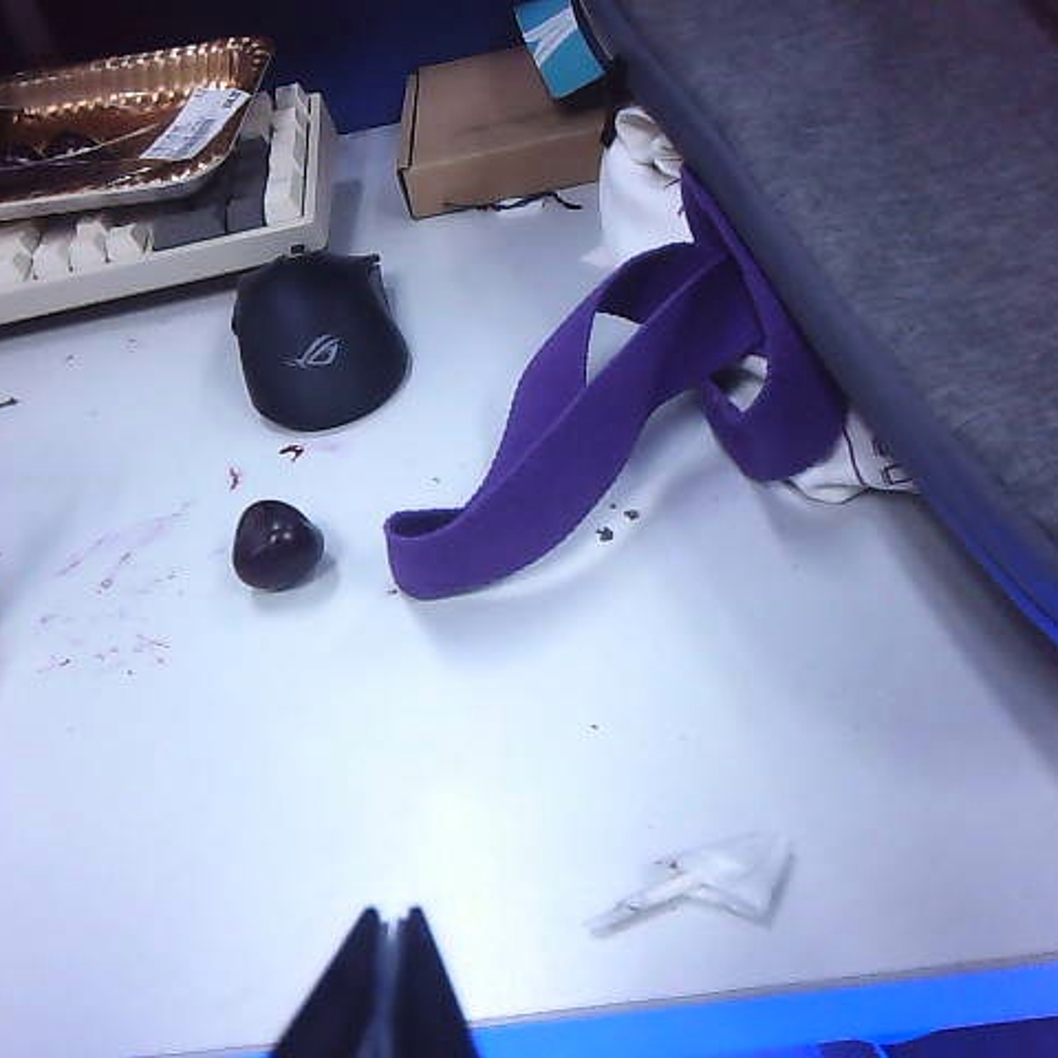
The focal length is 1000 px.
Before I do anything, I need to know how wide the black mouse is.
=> Around 6.5 cm
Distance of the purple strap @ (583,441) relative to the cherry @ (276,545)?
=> Around 10.0 cm
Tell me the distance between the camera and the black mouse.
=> Around 39.7 cm
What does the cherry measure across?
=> Around 2.9 cm
